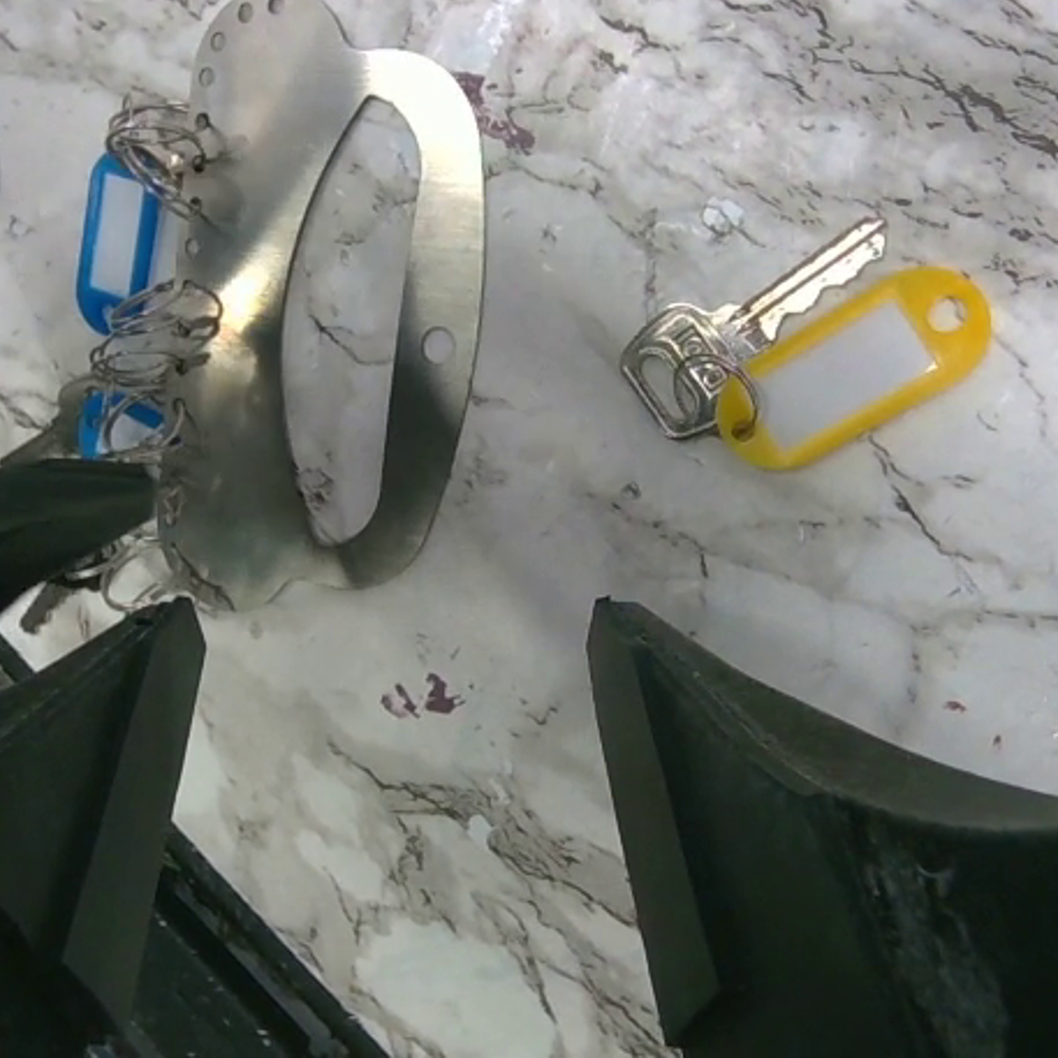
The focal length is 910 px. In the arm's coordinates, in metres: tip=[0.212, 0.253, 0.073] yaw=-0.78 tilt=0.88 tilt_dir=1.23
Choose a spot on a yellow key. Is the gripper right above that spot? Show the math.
Yellow key: pixel (913, 334)
Where the gripper would land: (522, 571)
Offset right in the picture: about 0.076 m
Offset up in the picture: about 0.048 m
Picture right, in the arm's axes = (cos(yaw), sin(yaw)) = (cos(-0.78), sin(-0.78)) = (0.711, -0.703)
Picture up, in the arm's axes = (-sin(yaw), cos(yaw)) = (0.703, 0.711)
Move = offset right * picture right + offset up * picture up = 0.076 * (0.711, -0.703) + 0.048 * (0.703, 0.711) = (0.088, -0.019) m
New position = tip + move = (0.212, 0.253) + (0.088, -0.019) = (0.300, 0.234) m
Length of the move = sqrt(0.088^2 + (-0.019)^2) = 0.090 m
Lined up (within 0.02 m)? 0.090 >= 0.02, so no
